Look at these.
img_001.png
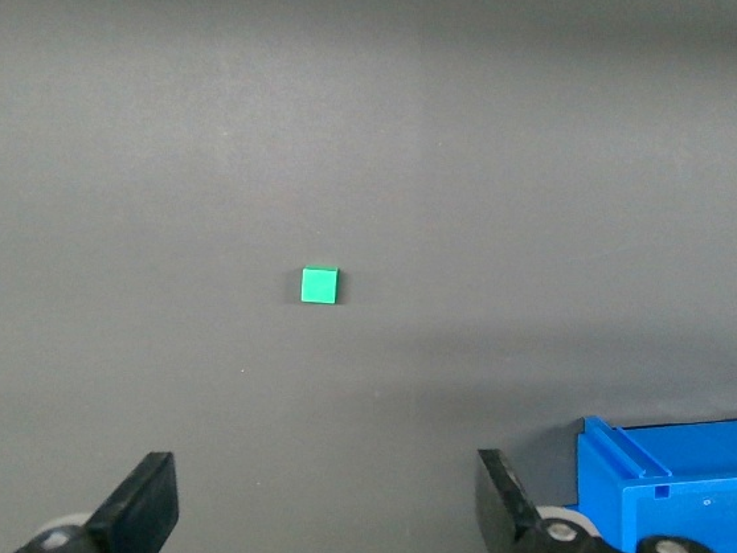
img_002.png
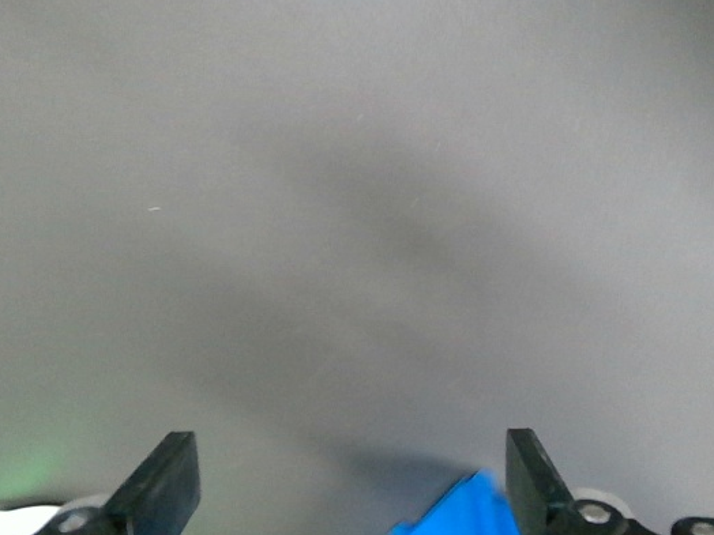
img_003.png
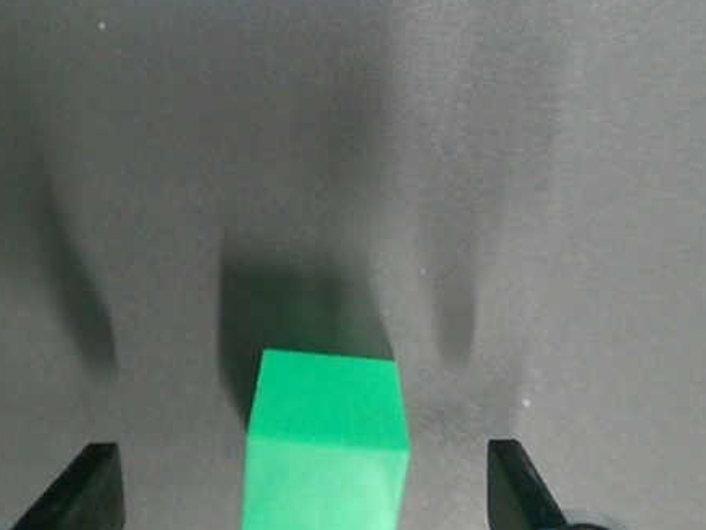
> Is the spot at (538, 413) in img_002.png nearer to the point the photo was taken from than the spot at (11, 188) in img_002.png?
No
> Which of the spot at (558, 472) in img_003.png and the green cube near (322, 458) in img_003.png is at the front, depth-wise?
The green cube near (322, 458) in img_003.png
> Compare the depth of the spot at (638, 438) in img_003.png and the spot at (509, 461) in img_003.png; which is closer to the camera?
The spot at (509, 461) in img_003.png
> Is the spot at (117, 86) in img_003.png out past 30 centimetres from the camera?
No
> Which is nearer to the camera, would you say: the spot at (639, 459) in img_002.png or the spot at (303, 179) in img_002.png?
The spot at (303, 179) in img_002.png
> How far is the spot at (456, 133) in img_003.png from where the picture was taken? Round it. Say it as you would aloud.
Fourteen centimetres
